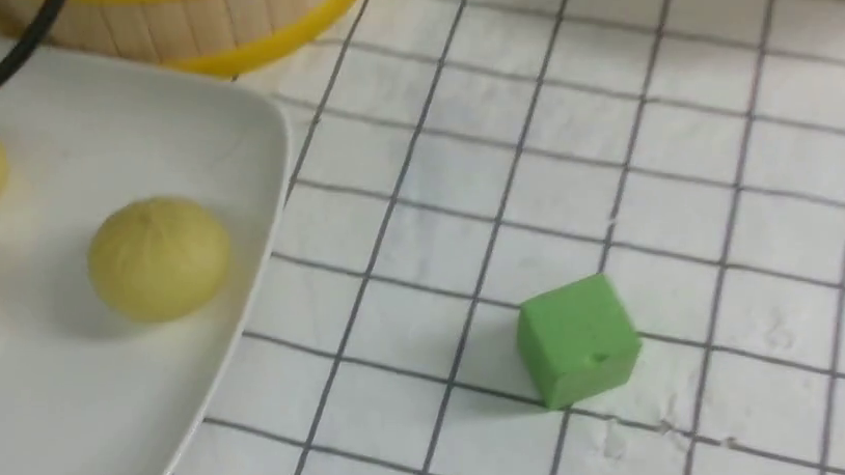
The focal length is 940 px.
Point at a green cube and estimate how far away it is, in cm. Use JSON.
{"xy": [577, 339], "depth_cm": 34.6}
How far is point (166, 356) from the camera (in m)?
0.388
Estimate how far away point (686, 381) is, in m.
0.374
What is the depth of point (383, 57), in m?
0.462
